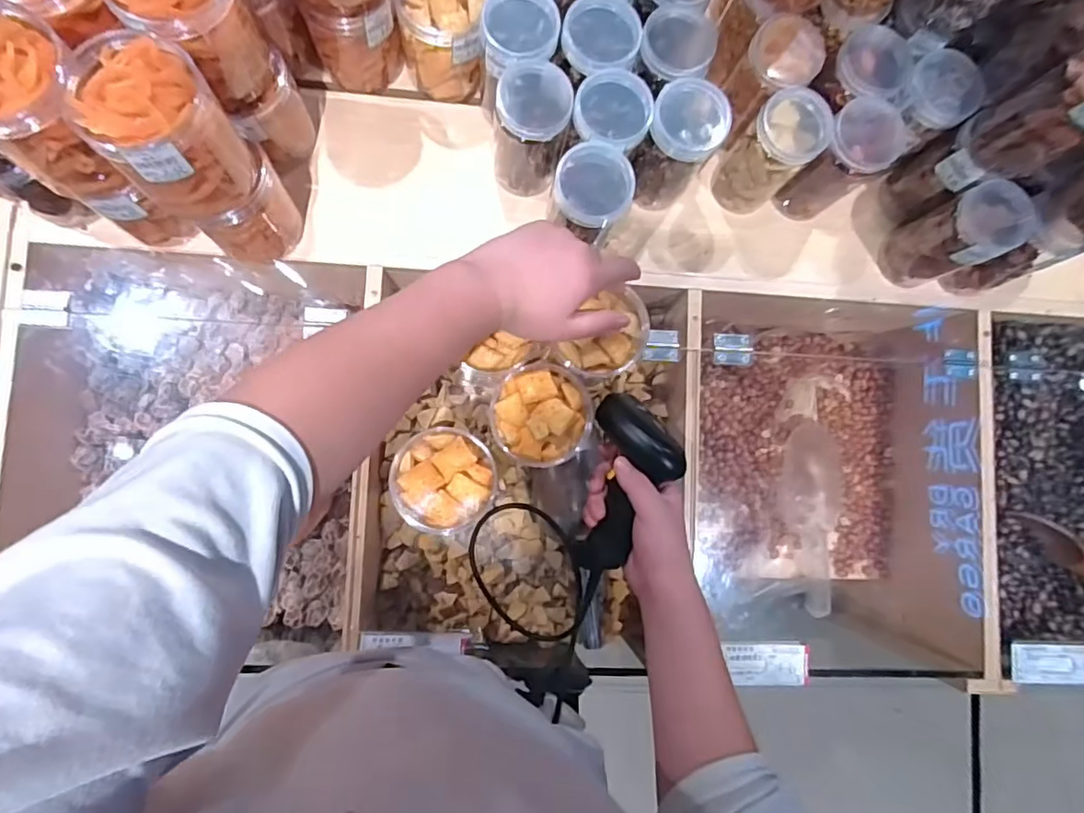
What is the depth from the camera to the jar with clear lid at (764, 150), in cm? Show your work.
Edges: (823, 98), (718, 203)
Real size across the line of sight: about 14.3 cm
Size in pixels = sqrt((823 - 718)^2 + (203 - 98)^2) = 148 px
Focal length: about 590 px
Distance = focal length * real size / size in pixels = 590 * 14.3 / 148 = 57.0 cm
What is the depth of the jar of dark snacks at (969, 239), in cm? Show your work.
Edges: (885, 276), (1031, 198)
Real size across the line of sight: about 16.4 cm
Size in pixels = sqrt((1031 - 885)^2 + (276 - 198)^2) = 166 px
Distance = focal length * real size / size in pixels = 590 * 16.4 / 166 = 58.3 cm
